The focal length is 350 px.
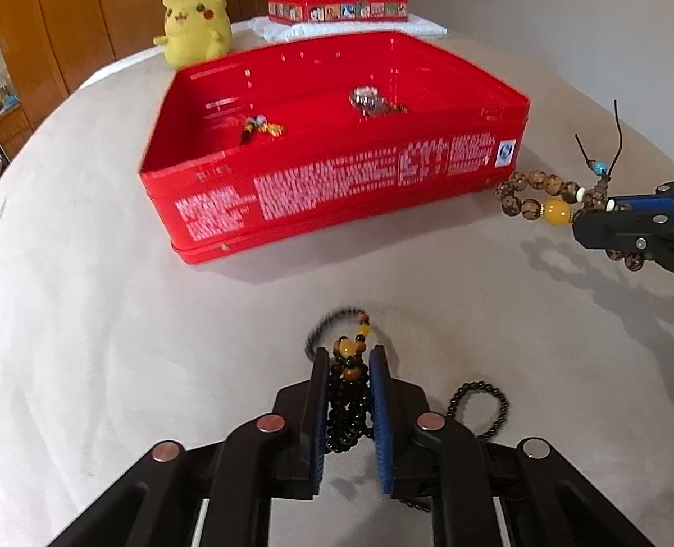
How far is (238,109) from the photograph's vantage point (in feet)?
1.090

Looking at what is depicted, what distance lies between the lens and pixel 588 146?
0.887ft

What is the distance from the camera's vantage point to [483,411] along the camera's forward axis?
5.23 inches

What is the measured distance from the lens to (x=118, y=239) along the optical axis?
0.218m

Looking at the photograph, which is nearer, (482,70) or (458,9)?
(482,70)

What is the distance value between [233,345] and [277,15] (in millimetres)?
730

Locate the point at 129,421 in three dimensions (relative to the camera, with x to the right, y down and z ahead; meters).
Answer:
(-0.103, 0.073, 0.136)

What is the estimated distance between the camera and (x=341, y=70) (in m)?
0.337

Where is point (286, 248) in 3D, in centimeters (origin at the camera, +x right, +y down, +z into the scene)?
(-3.0, -1.4, 20.1)

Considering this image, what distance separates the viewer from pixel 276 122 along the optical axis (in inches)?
12.07

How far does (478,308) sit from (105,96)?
2.309 feet

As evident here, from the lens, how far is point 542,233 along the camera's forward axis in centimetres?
19.5

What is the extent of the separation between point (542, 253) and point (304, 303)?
0.146m

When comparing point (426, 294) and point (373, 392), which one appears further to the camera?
point (426, 294)

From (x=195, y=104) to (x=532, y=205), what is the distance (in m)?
0.324

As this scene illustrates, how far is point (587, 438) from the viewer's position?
114 millimetres

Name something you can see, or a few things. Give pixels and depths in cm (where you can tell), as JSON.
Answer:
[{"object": "red tin box", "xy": [327, 201], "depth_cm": 19.2}, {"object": "yellow Pikachu plush", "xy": [195, 27], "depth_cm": 42.3}, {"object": "black bead necklace", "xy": [349, 391]}, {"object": "flat red printed box", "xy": [338, 7], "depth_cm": 50.2}]

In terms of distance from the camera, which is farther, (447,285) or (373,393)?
(447,285)
